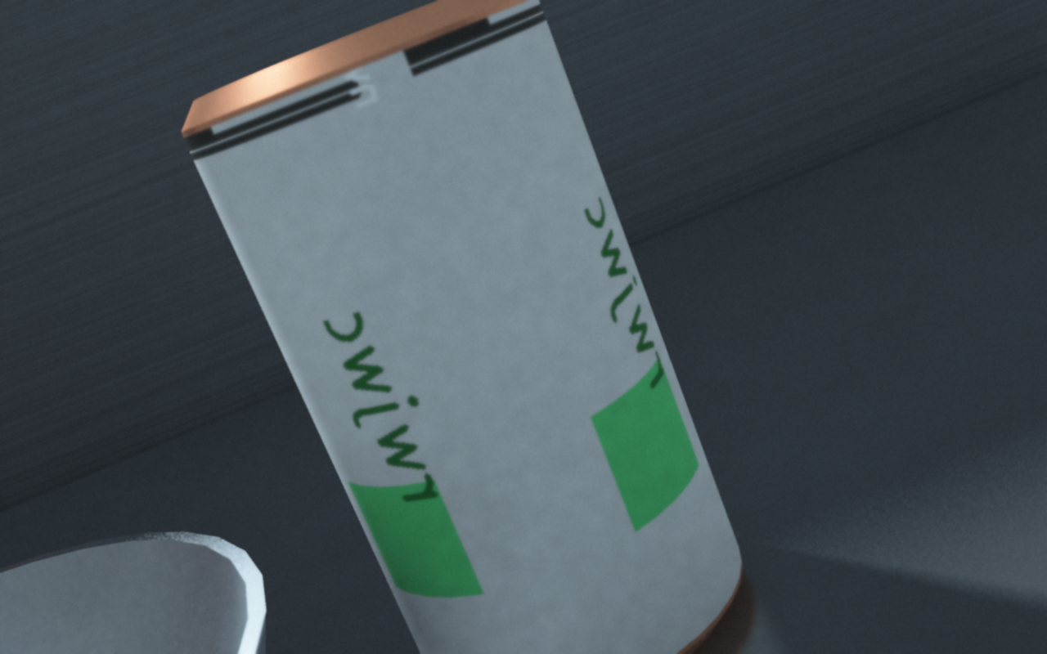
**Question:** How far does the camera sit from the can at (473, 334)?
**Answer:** 18.2 cm

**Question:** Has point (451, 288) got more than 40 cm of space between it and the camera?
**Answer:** No

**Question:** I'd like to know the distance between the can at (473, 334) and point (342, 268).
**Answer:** 2.3 cm

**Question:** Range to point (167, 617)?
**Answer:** 23.2 cm

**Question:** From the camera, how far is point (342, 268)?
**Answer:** 18.0 cm

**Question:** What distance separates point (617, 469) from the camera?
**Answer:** 19.3 cm

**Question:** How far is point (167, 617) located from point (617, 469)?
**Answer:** 10.2 cm

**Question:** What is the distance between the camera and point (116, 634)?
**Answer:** 24.1 cm

